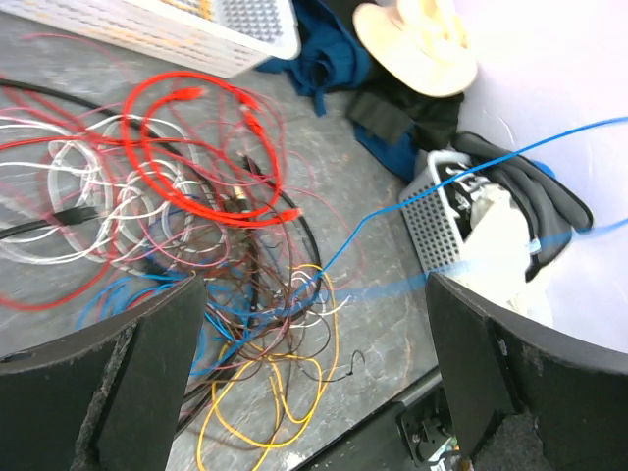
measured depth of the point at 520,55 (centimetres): 72.4
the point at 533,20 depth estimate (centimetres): 70.4
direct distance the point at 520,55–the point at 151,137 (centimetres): 68.7
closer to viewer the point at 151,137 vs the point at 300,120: point at 151,137
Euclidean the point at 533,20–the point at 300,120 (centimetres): 49.1
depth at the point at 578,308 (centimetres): 69.5
